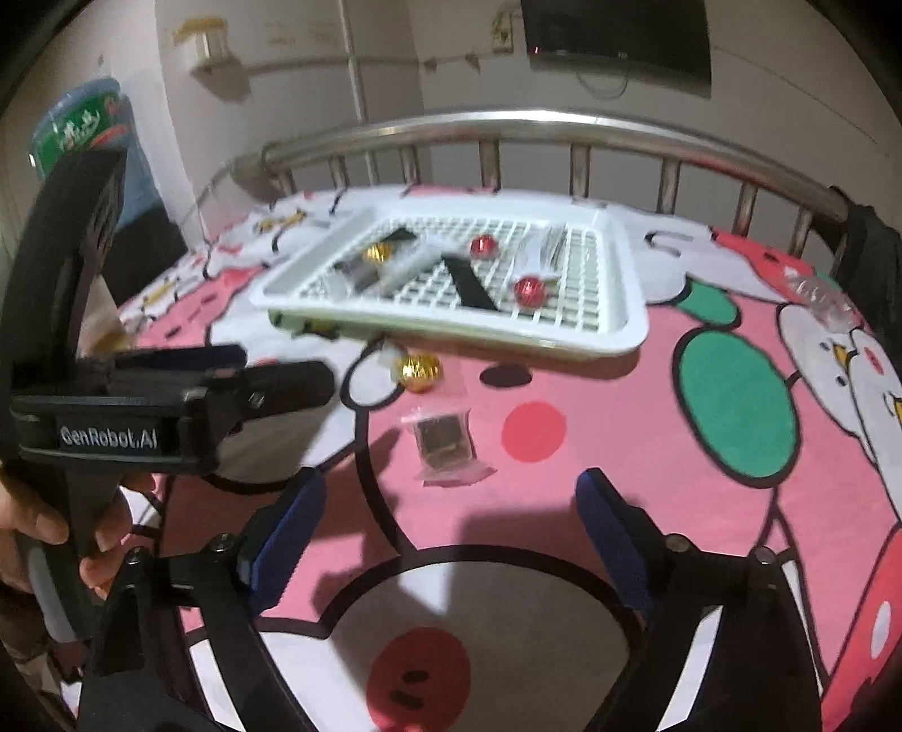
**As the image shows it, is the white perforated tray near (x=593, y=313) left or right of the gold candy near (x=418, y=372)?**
right

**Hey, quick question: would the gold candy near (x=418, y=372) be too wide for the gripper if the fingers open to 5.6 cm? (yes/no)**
no

